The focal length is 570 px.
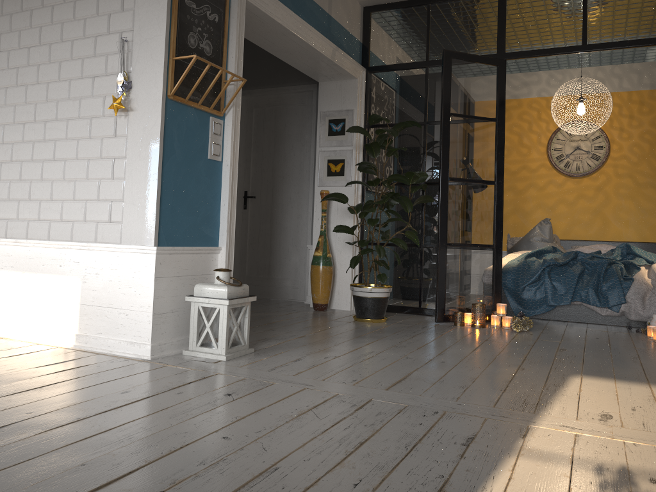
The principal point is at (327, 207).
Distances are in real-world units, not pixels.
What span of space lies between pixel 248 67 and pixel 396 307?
3108 millimetres

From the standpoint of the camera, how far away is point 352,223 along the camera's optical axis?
5.41 metres

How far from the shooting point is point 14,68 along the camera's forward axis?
359 centimetres

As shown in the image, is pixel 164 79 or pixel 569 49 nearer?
pixel 164 79

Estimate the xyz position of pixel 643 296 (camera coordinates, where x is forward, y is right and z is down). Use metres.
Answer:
(4.80, 2.67, 0.76)

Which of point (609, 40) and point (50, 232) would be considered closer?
point (50, 232)

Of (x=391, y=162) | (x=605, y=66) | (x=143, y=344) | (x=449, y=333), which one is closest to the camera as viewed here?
(x=143, y=344)

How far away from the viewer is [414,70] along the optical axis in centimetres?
541

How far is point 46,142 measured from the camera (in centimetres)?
341

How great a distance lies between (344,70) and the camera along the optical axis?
17.2 feet

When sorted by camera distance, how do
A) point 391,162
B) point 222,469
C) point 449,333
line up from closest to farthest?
point 222,469
point 449,333
point 391,162

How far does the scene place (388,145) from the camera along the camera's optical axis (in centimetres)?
494

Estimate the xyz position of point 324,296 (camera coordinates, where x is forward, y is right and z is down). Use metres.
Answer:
(5.20, -0.03, 0.82)

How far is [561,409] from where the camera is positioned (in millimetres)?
2353

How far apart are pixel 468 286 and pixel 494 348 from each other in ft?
3.88

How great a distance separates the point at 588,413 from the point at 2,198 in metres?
3.46

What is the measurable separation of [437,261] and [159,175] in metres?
2.56

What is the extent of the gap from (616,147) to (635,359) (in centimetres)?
425

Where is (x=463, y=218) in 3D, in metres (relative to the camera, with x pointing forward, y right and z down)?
(4.83, 1.16, 0.10)

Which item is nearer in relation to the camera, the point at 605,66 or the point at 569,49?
the point at 569,49

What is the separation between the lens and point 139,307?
305 centimetres

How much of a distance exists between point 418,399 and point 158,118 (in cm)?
194

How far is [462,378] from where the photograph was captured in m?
2.84
